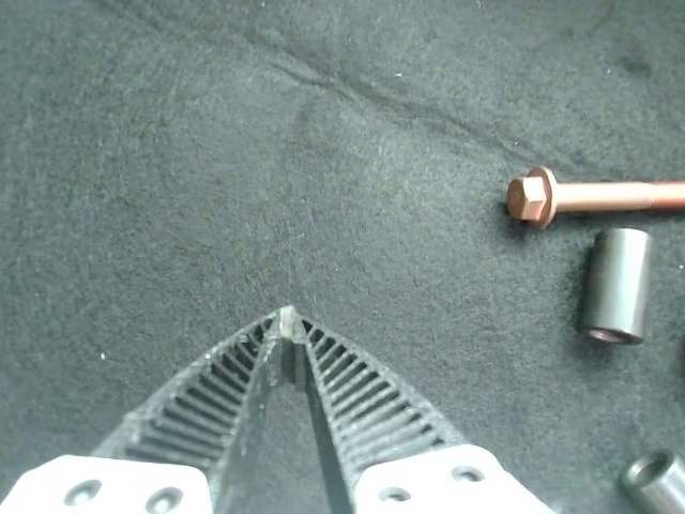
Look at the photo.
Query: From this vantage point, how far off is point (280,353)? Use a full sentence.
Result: The z-distance from the camera to point (280,353) is 4.8 inches.
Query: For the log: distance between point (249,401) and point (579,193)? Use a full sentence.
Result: Point (579,193) lies at a distance from point (249,401) of about 4.8 inches.
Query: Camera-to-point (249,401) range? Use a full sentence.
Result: The image puts point (249,401) at a depth of 3.8 inches.
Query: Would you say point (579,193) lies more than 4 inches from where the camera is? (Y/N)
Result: Y
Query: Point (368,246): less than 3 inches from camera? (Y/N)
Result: N
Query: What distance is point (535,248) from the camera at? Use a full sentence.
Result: The depth at point (535,248) is 6.4 inches.
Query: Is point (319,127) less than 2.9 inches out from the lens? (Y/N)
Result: N
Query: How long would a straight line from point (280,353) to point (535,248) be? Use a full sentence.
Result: The straight-line distance between point (280,353) and point (535,248) is 3.7 inches.
